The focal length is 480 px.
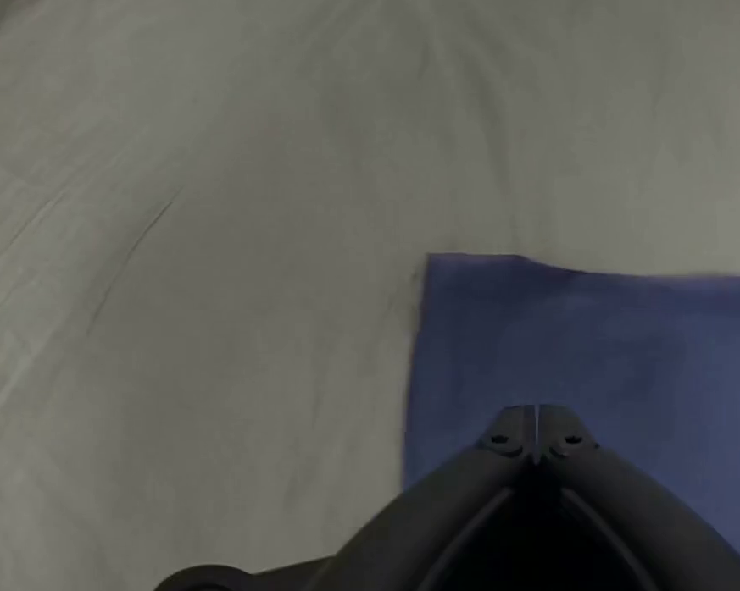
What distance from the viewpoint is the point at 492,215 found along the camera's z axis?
0.894 ft

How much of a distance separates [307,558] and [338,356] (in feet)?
0.311

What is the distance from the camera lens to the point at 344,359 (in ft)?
0.769

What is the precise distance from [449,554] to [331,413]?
0.513ft

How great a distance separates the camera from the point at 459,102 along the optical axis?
31.8cm

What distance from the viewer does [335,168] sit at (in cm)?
28.8

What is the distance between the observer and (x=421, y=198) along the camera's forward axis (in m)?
0.278

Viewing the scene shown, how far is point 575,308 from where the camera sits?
0.793ft

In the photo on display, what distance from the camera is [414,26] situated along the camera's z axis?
0.365 metres

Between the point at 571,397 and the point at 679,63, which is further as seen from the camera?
the point at 679,63

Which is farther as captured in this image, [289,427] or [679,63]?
[679,63]

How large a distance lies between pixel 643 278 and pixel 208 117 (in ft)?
0.981

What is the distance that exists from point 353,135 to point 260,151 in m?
0.060

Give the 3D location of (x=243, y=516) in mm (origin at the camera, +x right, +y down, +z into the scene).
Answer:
(-61, 97, 202)

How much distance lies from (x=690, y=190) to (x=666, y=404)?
171mm

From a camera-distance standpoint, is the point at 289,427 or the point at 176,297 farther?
the point at 176,297

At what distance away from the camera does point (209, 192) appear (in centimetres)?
27.9

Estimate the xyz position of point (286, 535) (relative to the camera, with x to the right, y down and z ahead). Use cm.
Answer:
(-4.2, 10.3, 19.9)

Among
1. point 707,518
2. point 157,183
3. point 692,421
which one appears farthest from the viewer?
point 157,183

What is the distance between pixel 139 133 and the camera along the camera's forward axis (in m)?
0.301

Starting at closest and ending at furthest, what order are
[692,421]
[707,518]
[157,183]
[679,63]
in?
[707,518] → [692,421] → [157,183] → [679,63]

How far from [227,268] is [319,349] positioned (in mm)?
67

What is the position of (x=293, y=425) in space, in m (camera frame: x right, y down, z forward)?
(-0.037, 0.059, 0.221)
